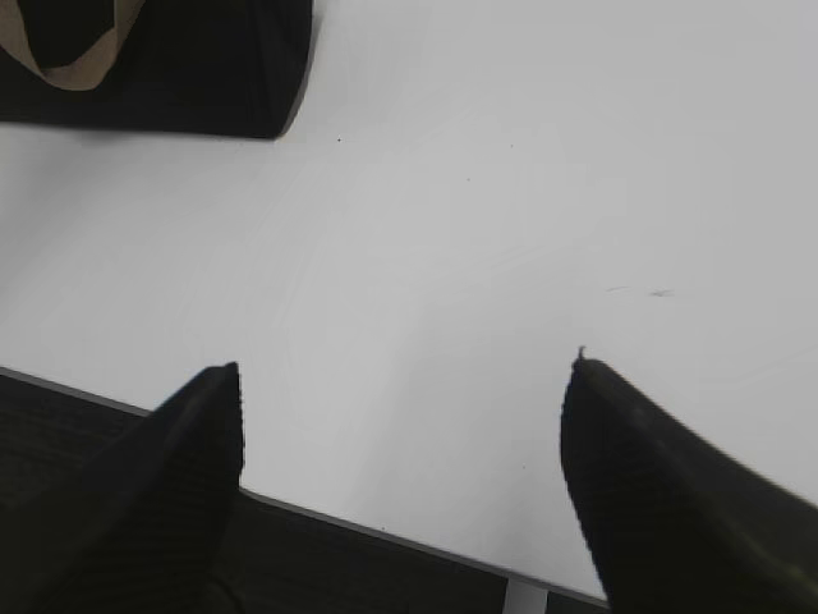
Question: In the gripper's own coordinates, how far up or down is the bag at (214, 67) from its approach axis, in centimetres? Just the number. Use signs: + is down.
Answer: -3.1

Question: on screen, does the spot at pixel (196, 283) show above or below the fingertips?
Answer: Above

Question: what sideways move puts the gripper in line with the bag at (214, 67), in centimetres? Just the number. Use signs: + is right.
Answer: -11.9

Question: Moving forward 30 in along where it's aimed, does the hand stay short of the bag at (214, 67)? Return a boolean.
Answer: False

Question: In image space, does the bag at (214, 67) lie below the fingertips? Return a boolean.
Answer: False

